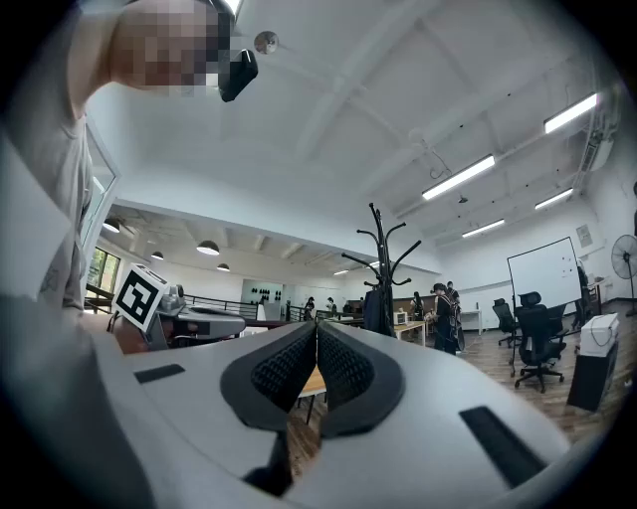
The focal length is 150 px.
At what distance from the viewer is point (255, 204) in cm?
196.2

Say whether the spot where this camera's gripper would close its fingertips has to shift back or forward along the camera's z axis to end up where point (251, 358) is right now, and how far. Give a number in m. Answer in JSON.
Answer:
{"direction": "back", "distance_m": 0.049}

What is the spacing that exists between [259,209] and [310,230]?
31.55 inches

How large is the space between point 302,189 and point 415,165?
213.3 cm

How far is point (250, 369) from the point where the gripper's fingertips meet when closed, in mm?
60

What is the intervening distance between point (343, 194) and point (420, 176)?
1595 mm

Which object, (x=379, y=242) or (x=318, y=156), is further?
(x=318, y=156)

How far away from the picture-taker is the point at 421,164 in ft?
7.245

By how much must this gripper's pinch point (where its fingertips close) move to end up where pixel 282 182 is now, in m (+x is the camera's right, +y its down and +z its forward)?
(-0.612, -1.217, 2.202)

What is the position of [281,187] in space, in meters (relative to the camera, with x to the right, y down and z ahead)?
(-0.621, -1.058, 2.272)

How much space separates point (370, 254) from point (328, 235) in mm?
944

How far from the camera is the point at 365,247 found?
2.770 metres

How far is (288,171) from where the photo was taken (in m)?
2.447

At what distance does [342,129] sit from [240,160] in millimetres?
1687

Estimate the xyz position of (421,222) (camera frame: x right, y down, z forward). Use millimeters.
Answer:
(2845, -865, 3709)

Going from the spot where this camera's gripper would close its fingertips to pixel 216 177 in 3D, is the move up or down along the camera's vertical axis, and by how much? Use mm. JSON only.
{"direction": "up", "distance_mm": 1131}

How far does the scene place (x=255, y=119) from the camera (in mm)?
1727

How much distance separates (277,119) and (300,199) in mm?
1303

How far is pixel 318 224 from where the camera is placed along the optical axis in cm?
239.3

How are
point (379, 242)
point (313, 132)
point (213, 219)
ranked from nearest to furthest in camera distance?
point (379, 242) → point (213, 219) → point (313, 132)

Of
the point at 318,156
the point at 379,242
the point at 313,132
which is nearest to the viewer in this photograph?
the point at 379,242

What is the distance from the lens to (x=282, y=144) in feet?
7.151

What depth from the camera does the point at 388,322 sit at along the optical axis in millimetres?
559

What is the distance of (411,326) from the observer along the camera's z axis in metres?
2.797

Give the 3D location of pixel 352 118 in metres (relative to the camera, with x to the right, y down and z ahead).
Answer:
(0.486, -1.979, 1.756)

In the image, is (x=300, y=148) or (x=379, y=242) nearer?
(x=379, y=242)
